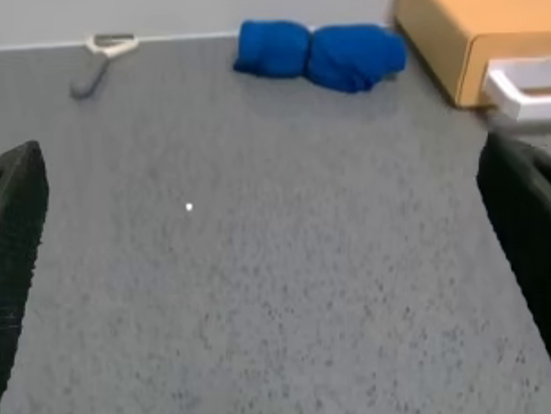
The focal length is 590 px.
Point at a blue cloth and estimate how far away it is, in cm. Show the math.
Location: (358, 49)
Edges: (309, 58), (405, 58)
Apparent size = 405 - 309 = 96 px
Actual size ≈ 9.6 cm
Distance = focal length · actual size / apparent size = 590 · 9.6 / 96 = 59.0 cm
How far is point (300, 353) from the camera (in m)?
0.35
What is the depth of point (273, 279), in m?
0.40
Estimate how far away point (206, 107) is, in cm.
58.6
